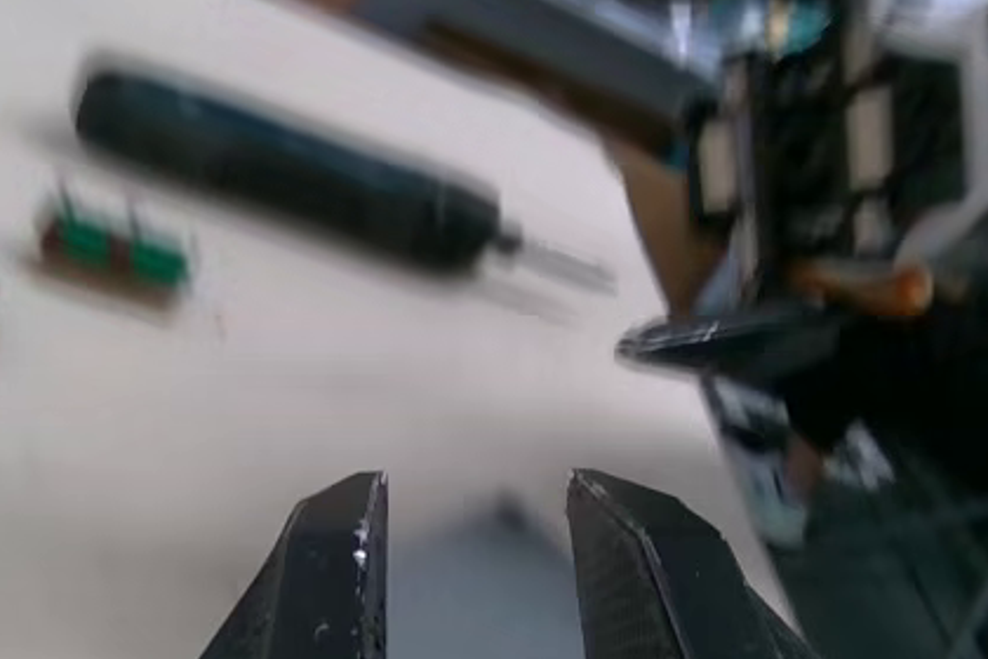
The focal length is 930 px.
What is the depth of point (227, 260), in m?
0.32
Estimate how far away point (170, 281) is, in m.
0.29
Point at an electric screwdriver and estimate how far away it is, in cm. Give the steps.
Location: (438, 222)
Endpoints: (332, 228), (359, 148)
Size in pixels = √((359 - 332)² + (228 - 148)²) = 84 px
Actual size ≈ 3.2 cm
Distance = focal length × actual size / size in pixels = 930 × 3.2 / 84 = 35.4 cm
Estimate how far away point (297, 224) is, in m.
0.36
